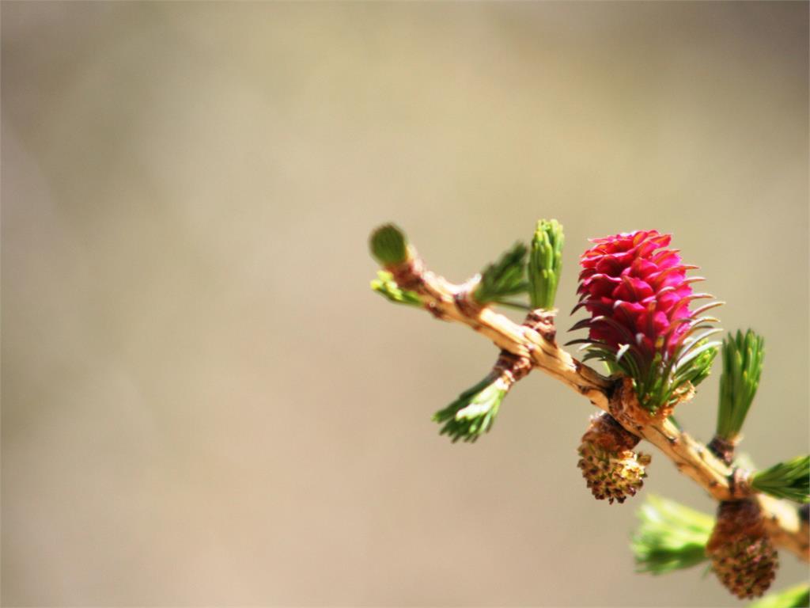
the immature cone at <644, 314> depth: 0.09 m
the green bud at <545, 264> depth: 0.09 m
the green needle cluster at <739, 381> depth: 0.10 m
